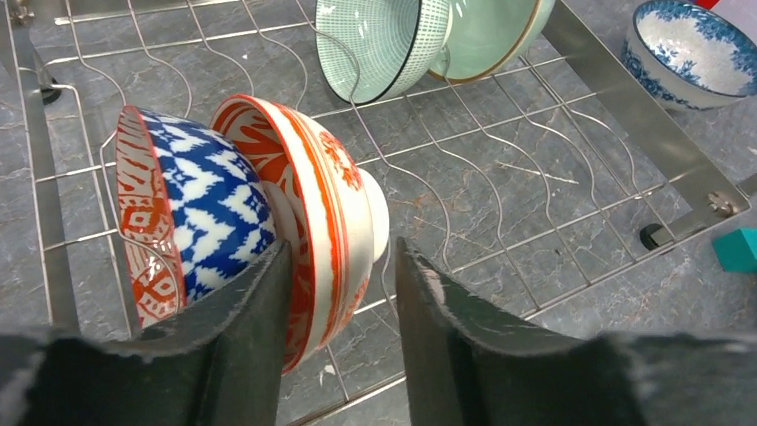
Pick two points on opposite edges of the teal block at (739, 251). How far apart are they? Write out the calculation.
True size ≈ 3.3 cm
Endpoints: (739, 229), (739, 272)
Size in pixels = 272 - 229 = 43 px
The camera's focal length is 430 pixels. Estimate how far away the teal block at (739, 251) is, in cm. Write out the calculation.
Depth = focal length * true size / size in pixels = 430 * 3.3 / 43 = 33.0 cm
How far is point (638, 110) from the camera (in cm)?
29.9
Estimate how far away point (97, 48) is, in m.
0.332
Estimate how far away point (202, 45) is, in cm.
35.2
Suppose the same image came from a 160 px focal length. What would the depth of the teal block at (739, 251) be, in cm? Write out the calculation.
Depth = focal length * true size / size in pixels = 160 * 3.3 / 43 = 12.3 cm
